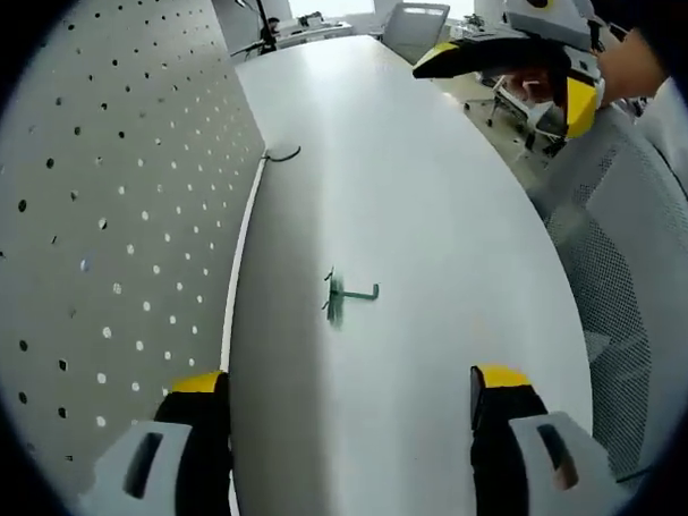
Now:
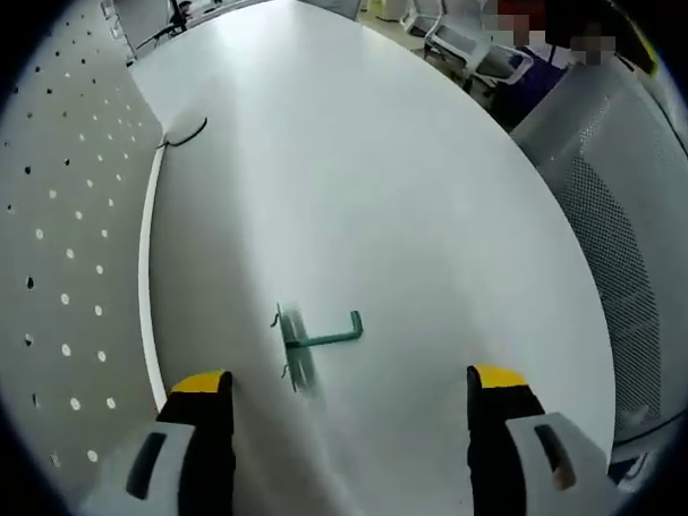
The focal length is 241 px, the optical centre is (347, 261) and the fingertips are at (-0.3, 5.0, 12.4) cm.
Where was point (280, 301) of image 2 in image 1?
[334, 266]
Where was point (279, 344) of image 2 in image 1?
[326, 290]
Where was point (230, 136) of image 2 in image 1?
[317, 158]
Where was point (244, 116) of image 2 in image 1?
[328, 140]
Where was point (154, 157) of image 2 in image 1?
[258, 166]
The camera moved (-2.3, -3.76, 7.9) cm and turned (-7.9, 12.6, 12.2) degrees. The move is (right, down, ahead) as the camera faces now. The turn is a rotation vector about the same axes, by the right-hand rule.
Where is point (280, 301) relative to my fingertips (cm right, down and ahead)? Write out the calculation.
Match in image 1: (334, 266)
Lens distortion: small
With the camera's turn undone = (334, 266) rotated by (7.9, -12.6, -12.2) degrees = (277, 241)
Parallax in y = 241 − 301 = -60 px
Pixels from centre = 241 − 261 = -20 px
Depth = (focal length × move down − pixels from centre × move ahead) / parallax = (241 × (-3.76) − (-20) × 7.9) / (-60) = (-906.16 − (-158)) / (-60) = -748.16 / (-60) = 12.5 cm
Right of the camera = (x − centre x) × depth / focal length = (280 − 347) × 12.5 / 241 = -3.5 cm
Down from the camera = (y − centre y) × depth / focal length = (301 − 261) × 12.5 / 241 = 2.1 cm
From the fingertips = (right, down, depth) − fingertips = (-3.5, 2.1, 12.5) − (-0.3, 5.0, 12.4) = (-3.2, -2.9, 0.1) cm
Between the fingers? no
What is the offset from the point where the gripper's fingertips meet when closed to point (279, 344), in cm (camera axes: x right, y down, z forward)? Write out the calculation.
Match in image 1: (326, 290)
Lens distortion: too large to triangulate
Depth ≈ 12.2 cm
Right of the camera ≈ -3.7 cm
Down from the camera ≈ 4.6 cm
From the fingertips = (right, down, depth) − fingertips = (-3.7, 4.6, 12.2) − (-0.3, 5.0, 12.4) = (-3.4, -0.4, -0.2) cm
Between the fingers? maybe
